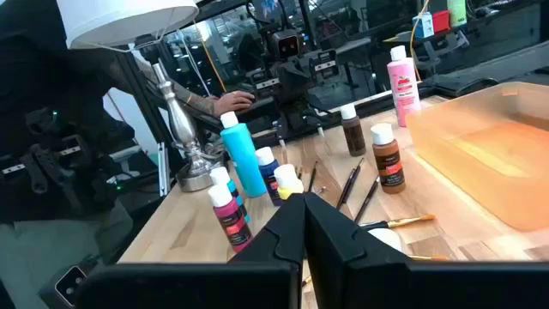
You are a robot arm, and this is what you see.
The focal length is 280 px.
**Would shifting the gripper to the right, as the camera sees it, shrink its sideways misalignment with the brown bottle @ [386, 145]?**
yes

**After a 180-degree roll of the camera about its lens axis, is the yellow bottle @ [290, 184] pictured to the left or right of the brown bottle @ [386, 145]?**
right

